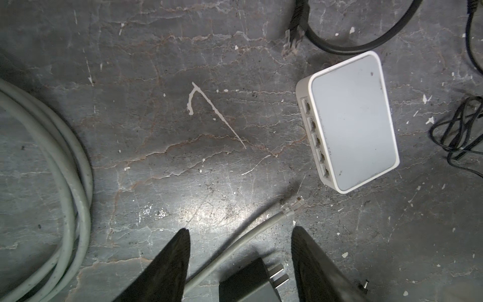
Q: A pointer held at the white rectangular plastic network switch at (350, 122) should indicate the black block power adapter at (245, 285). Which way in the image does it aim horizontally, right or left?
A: Left
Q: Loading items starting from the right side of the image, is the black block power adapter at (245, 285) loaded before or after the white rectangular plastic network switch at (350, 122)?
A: After
